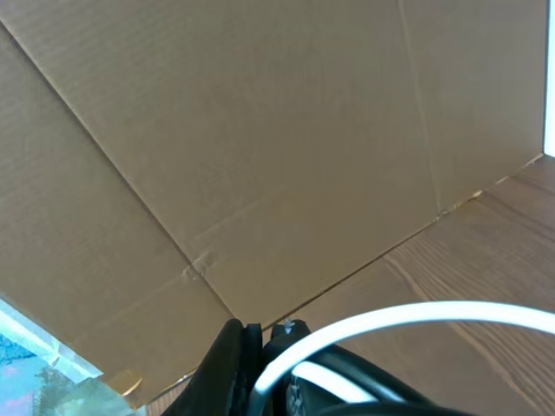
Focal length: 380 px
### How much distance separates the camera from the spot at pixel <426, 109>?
It's 0.53 m away.

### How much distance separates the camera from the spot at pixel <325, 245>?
It's 0.58 m away.

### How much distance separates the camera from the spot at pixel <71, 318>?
It's 0.48 m away.

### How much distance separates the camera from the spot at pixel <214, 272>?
It's 0.53 m away.

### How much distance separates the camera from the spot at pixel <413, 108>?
It's 0.52 m away.

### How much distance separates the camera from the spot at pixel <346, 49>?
It's 0.45 m away.

